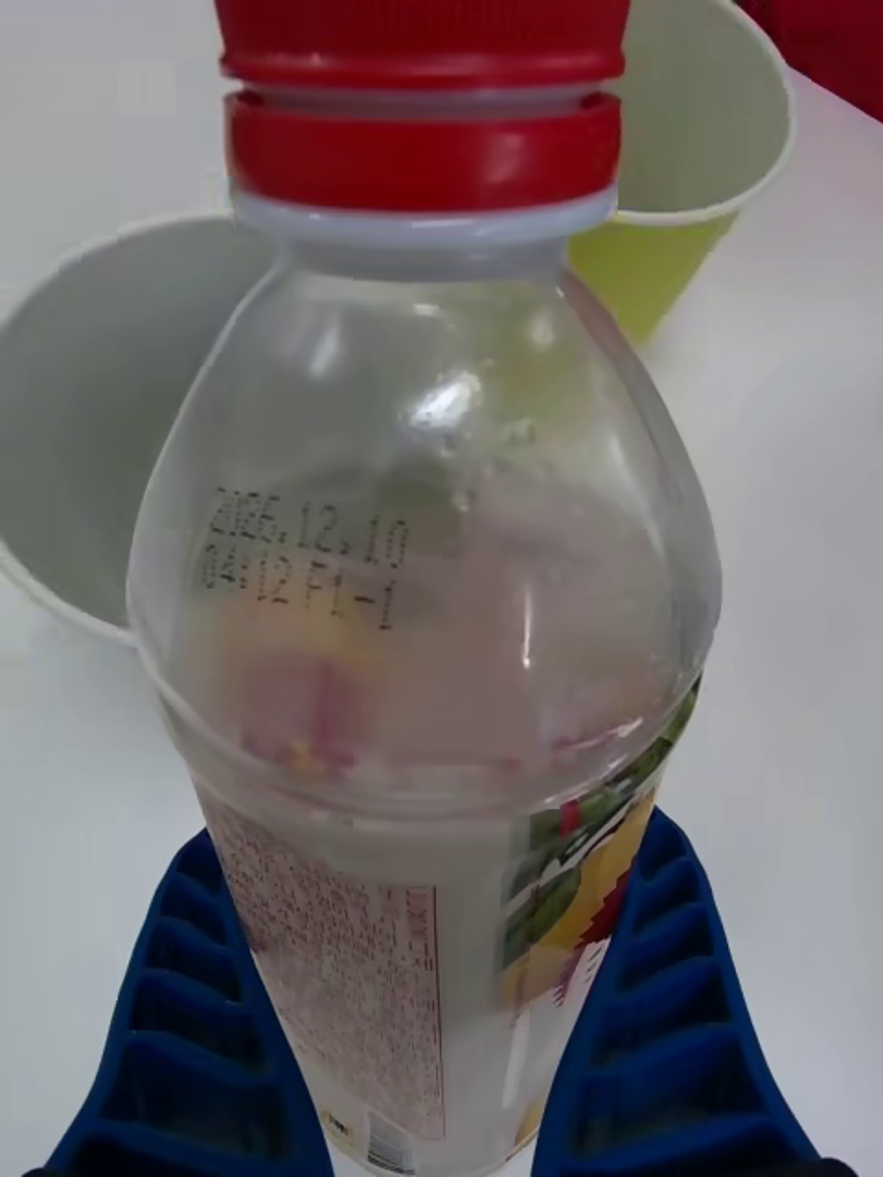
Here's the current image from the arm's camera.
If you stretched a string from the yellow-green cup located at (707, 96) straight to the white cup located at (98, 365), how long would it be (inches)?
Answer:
Approx. 15.2 inches.
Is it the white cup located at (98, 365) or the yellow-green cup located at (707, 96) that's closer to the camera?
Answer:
The white cup.
